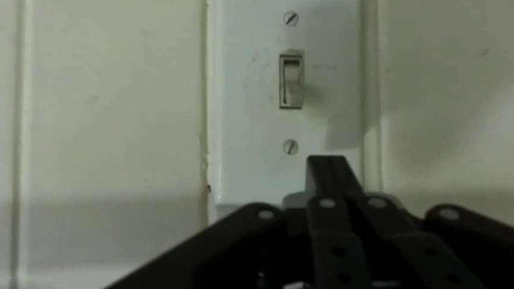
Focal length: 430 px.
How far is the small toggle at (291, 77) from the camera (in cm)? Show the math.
Real size ≈ 2.6 cm
Edge pixels: (291, 53), (291, 108)
Apparent size = 108 − 53 = 55 px
Distance = focal length × real size ÷ apparent size = 430 × 2.6 ÷ 55 = 20.3 cm
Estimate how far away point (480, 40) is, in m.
0.21
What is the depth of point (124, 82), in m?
0.20
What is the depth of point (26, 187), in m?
0.19
